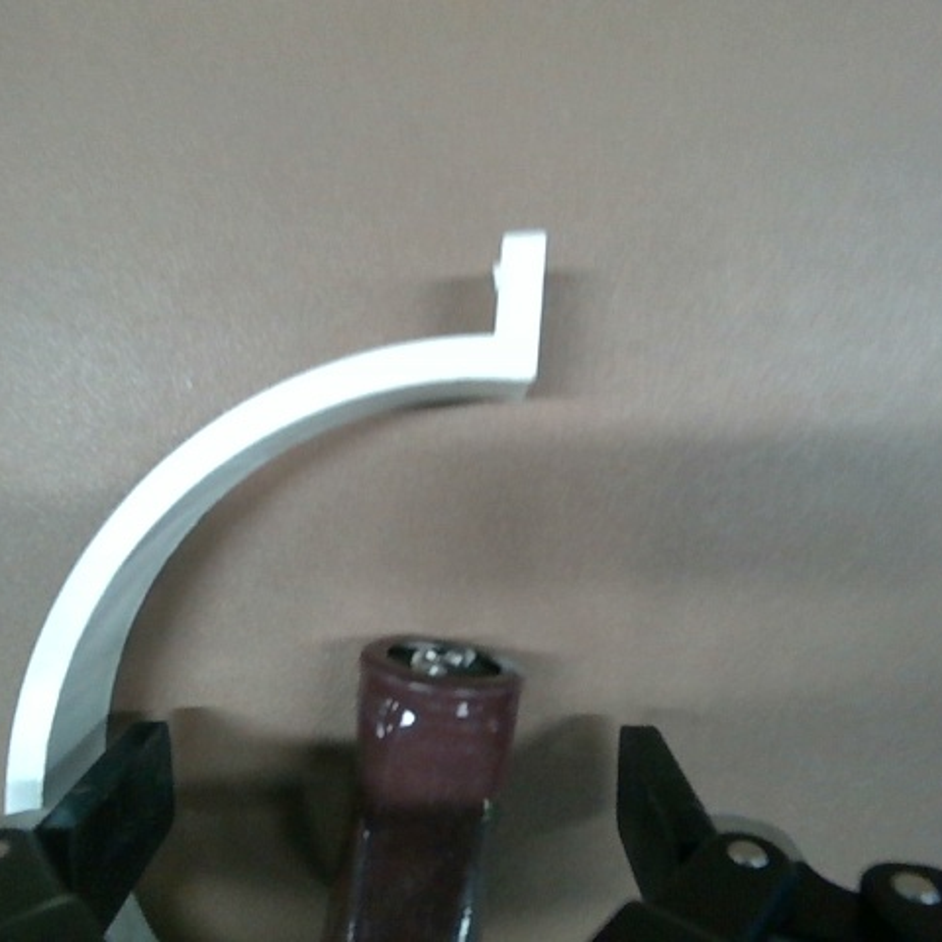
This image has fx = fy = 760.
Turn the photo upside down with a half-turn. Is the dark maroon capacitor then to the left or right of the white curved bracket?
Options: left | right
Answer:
left
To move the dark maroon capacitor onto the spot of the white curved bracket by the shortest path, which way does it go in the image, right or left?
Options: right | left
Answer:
left
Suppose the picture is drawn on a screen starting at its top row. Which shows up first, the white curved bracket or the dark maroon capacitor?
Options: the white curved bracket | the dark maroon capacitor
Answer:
the white curved bracket
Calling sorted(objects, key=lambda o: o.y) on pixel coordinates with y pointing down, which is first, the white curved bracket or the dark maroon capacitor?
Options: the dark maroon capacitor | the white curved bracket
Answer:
the white curved bracket
